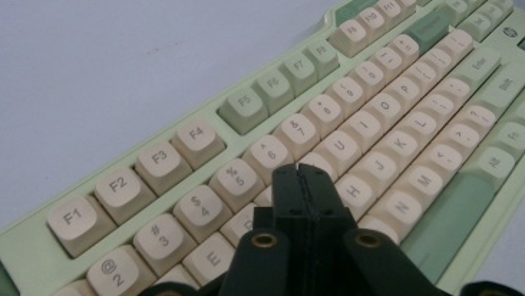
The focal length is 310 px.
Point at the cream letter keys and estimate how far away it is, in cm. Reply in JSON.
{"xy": [360, 190], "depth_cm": 14.1}
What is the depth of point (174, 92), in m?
0.196
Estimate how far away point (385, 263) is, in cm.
6.4
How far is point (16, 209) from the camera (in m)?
0.158
